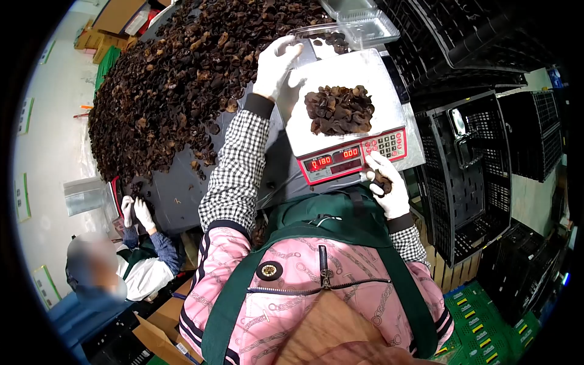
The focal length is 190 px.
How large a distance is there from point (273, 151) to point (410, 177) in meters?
1.007

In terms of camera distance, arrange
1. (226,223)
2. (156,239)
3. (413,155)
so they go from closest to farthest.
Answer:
(226,223) < (413,155) < (156,239)

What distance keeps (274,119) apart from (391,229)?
0.447 metres

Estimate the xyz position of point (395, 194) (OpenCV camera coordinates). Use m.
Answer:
(0.219, 0.034, 0.375)

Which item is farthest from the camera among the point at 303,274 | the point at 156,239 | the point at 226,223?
the point at 156,239

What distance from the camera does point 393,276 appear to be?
0.655 ft

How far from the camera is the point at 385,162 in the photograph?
41.2 cm

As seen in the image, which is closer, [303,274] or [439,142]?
[303,274]

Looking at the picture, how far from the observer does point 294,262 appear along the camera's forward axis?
0.706ft

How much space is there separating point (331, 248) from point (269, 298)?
0.389 ft

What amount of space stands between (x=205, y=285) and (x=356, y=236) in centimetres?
22.8

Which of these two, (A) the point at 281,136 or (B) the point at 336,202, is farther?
(A) the point at 281,136

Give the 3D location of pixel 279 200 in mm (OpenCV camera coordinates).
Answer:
(-58, 66, 583)

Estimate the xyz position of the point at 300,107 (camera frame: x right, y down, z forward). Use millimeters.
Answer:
(6, -173, 426)

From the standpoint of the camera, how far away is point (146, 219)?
2.126 ft

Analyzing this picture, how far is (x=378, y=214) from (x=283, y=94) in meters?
0.404

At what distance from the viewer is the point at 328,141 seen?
0.425m

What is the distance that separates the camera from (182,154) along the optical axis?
0.622 metres

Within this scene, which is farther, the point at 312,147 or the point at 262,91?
the point at 312,147

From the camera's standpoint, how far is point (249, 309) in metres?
0.152

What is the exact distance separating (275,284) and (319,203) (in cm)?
28.4

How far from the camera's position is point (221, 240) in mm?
253

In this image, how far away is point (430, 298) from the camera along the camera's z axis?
0.157 metres
